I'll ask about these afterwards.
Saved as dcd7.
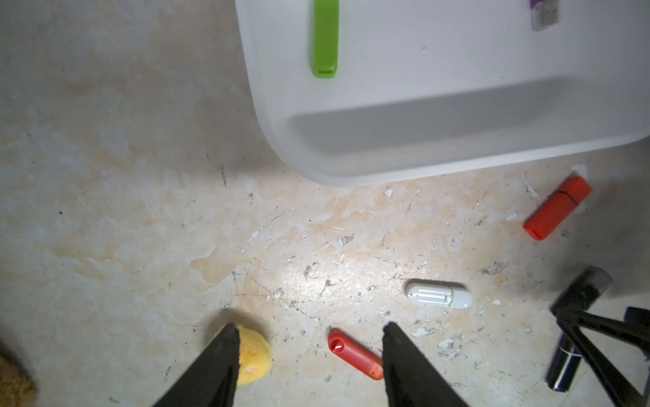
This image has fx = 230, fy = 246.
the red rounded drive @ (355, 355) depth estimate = 21.0 cm
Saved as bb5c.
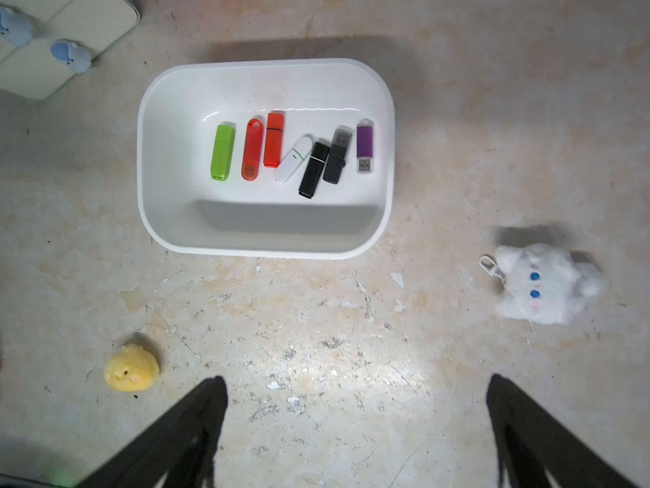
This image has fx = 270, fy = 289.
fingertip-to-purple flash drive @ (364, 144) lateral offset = right: 1.9 cm
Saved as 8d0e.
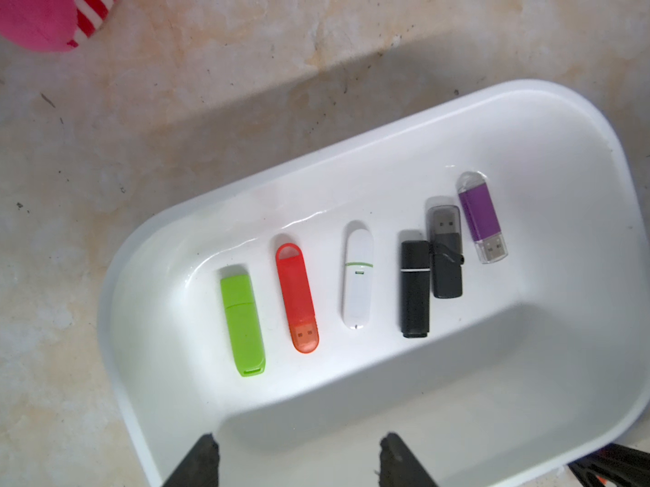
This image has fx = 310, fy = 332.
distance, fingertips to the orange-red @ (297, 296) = 10.0 cm
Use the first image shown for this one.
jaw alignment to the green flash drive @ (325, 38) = right: 0.5 cm and up: 11.3 cm
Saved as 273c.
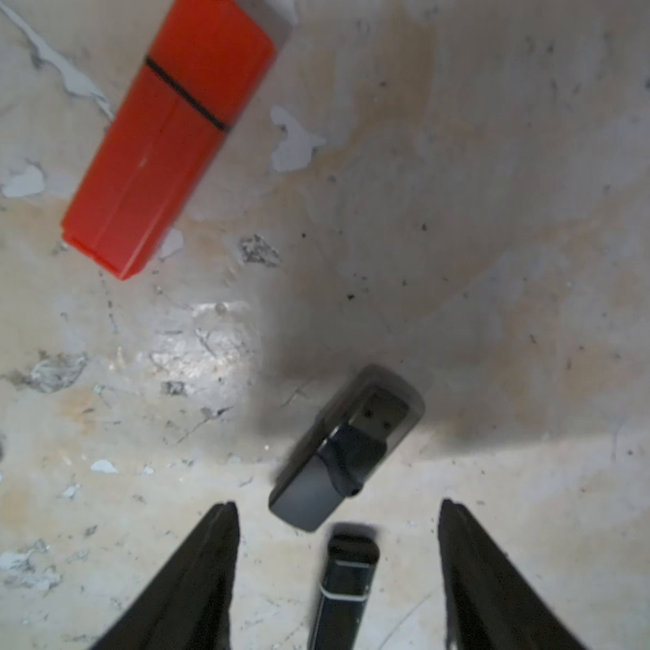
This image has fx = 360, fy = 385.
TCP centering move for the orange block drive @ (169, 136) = left: 3.0 cm and up: 8.6 cm
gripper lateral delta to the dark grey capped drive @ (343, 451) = right: 0.5 cm
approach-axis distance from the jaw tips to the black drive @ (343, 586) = 0.9 cm
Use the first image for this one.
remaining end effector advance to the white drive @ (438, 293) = 8.2 cm
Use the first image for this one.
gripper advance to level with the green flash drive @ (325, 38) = 13.2 cm
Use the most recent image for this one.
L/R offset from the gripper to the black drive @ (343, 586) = right: 0.6 cm
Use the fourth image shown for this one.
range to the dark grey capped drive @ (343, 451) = 10.1 cm
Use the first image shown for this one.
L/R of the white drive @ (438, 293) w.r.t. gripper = right
